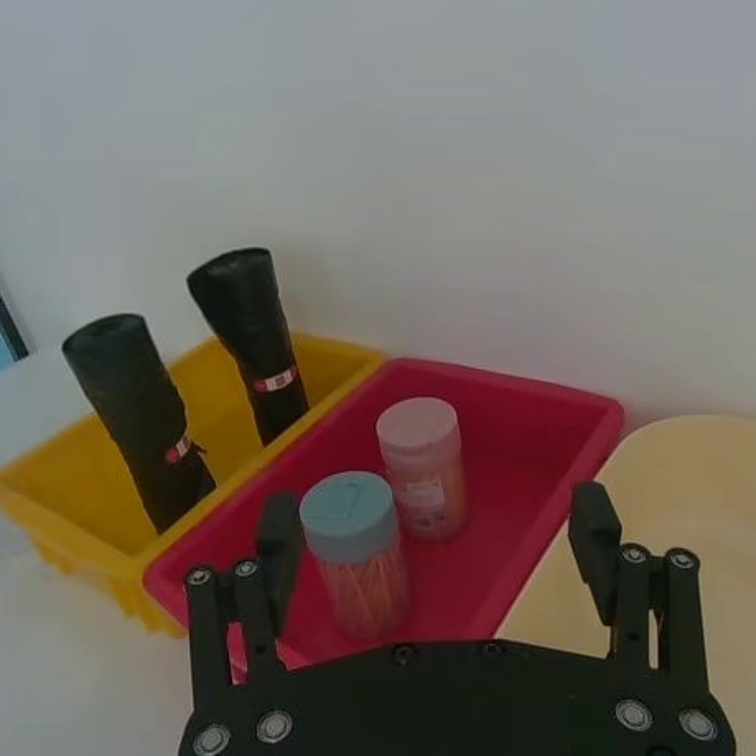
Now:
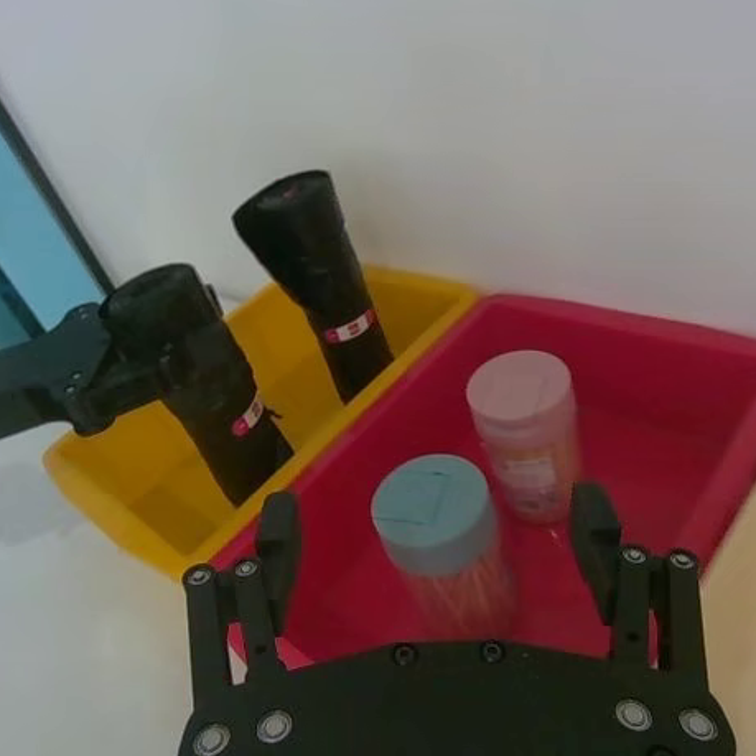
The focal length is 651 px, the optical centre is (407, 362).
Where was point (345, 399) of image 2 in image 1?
[265, 441]
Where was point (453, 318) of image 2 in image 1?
[364, 375]
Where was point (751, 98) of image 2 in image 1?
[582, 218]
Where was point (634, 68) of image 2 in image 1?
[505, 191]
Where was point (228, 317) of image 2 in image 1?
[168, 365]
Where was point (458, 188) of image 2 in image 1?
[372, 271]
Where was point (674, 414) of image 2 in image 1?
[537, 454]
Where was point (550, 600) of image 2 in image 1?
[439, 596]
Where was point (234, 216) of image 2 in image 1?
[188, 279]
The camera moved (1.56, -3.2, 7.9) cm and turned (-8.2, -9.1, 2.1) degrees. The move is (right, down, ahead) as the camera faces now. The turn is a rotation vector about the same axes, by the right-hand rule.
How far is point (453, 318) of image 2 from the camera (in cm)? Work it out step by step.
In image 1: (364, 375)
Lens distortion: small
With the camera's turn undone = (364, 375) rotated by (8.2, 9.1, -2.1) degrees = (467, 281)
Shift in y = 281 - 318 = -37 px
Pixels from centre = 281 - 362 = -81 px
Depth = (focal length * move down - pixels from centre * move ahead) / shift = (651 * (-3.2) - (-81) * 7.9) / (-37) = (-2083.2 - (-639.9)) / (-37) = -1443.3 / (-37) = 39.0 cm
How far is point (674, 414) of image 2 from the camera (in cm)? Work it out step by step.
In image 1: (537, 454)
Lens distortion: small
With the camera's turn undone = (537, 454) rotated by (8.2, 9.1, -2.1) degrees = (649, 355)
Shift in y = 355 - 414 = -59 px
Pixels from centre = 355 - 362 = -7 px
Depth = (focal length * move down - pixels from centre * move ahead) / shift = (651 * (-3.2) - (-7) * 7.9) / (-59) = (-2083.2 - (-55.3)) / (-59) = -2027.9 / (-59) = 34.4 cm
